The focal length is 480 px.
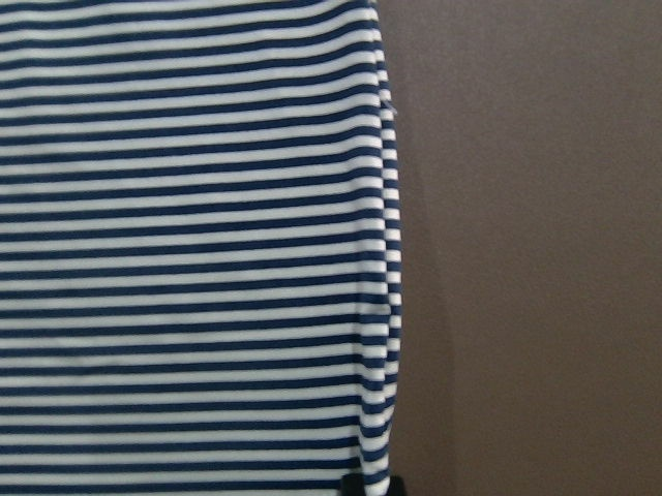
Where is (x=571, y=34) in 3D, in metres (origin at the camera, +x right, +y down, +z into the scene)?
(0.079, -0.070, 0.157)

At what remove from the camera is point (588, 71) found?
0.157 m

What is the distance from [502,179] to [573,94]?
1.44 inches

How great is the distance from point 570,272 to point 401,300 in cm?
5.6

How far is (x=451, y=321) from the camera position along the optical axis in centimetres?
15.6

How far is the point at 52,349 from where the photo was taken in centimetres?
16.0

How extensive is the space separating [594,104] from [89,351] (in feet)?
0.609

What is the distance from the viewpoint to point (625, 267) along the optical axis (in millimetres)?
156

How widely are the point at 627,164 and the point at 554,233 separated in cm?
3.3

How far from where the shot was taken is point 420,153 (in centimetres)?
15.8

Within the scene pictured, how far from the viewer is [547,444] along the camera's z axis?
15.5cm

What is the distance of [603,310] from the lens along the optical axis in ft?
0.510

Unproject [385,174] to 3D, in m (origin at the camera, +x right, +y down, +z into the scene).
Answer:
(0.017, -0.023, 0.154)

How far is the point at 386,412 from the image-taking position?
14.4cm

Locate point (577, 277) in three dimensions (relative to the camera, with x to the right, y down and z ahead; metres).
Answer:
(0.080, 0.010, 0.156)

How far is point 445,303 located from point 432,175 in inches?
1.66

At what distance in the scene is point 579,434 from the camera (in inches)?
6.09

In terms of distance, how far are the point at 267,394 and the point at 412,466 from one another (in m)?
0.052
